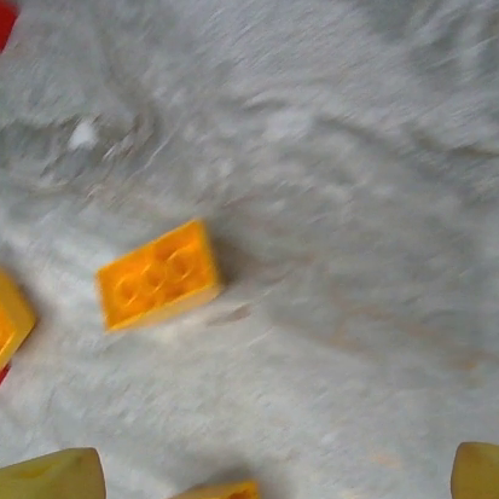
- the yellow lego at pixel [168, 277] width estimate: 34mm
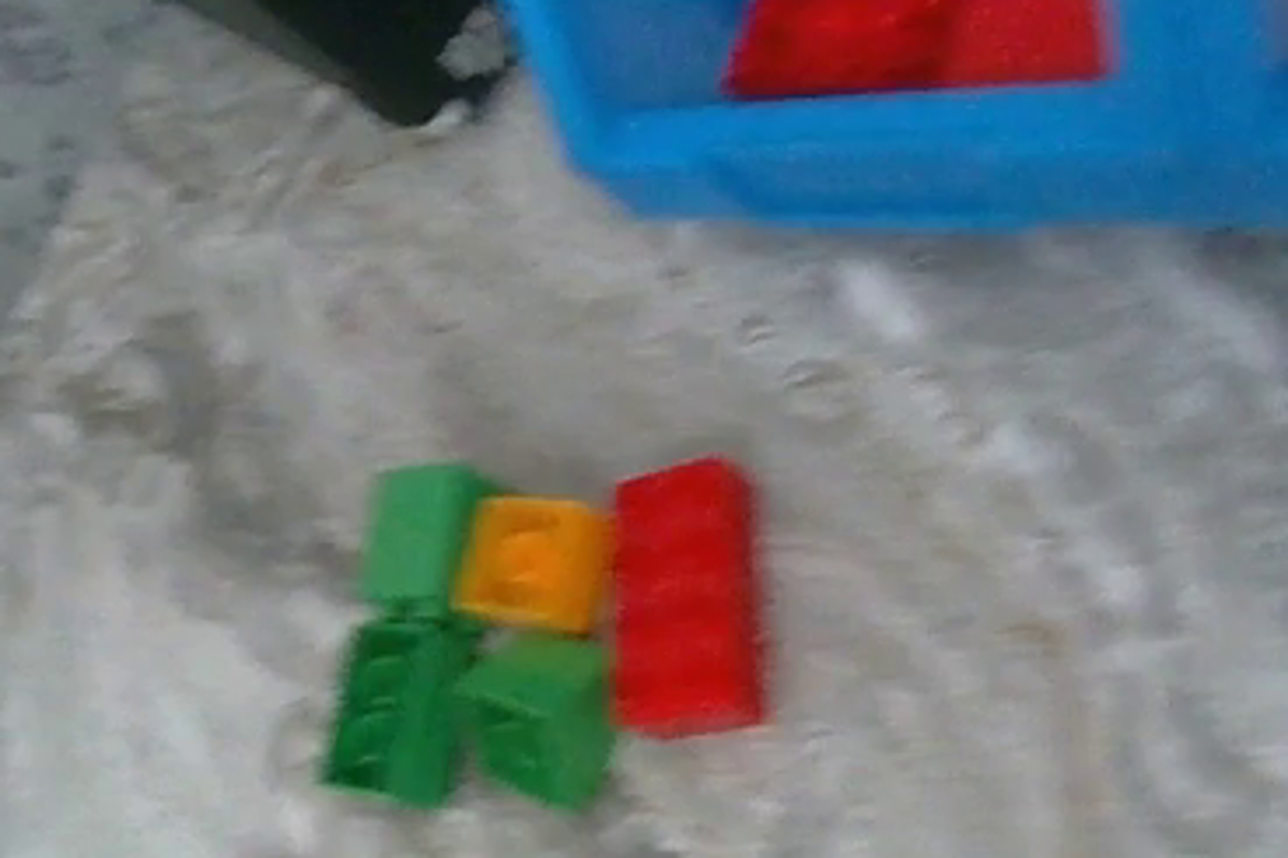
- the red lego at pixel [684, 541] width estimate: 35mm
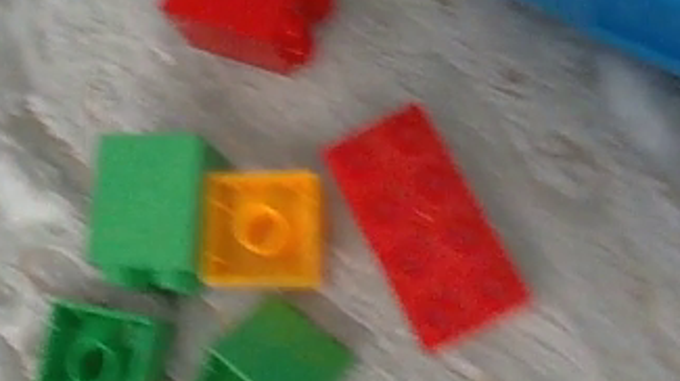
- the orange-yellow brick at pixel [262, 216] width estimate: 33mm
